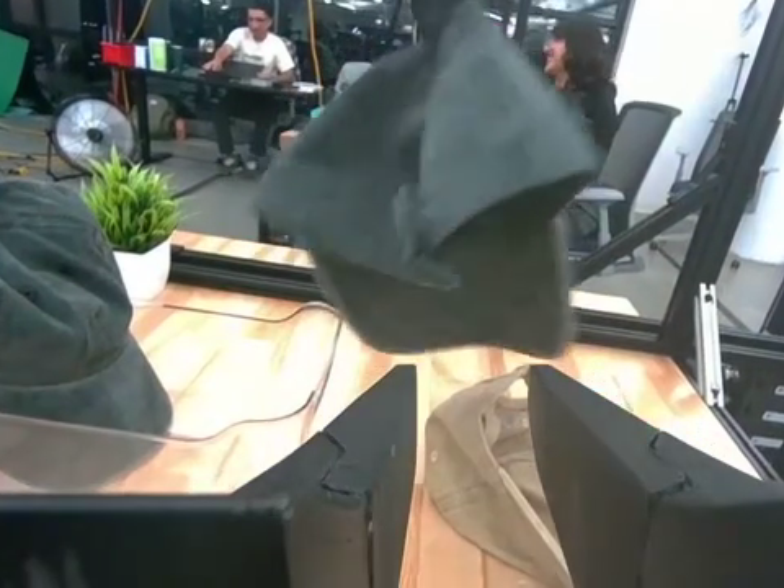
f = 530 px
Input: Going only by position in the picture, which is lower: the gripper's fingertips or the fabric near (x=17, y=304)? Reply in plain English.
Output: In the picture, the gripper's fingertips appear lower than the fabric near (x=17, y=304).
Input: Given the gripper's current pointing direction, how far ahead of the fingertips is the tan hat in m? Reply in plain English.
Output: Around 0.22 metres forward.
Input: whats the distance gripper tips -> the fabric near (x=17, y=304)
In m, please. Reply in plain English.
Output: It measures 0.33 metres.
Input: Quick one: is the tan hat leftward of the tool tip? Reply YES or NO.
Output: NO
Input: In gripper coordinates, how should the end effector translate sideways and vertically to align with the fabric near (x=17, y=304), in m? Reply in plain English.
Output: It's 0.26 metres left and 0.05 metres down in the gripper's frame.
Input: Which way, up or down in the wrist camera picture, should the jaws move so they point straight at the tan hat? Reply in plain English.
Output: That's a move down.
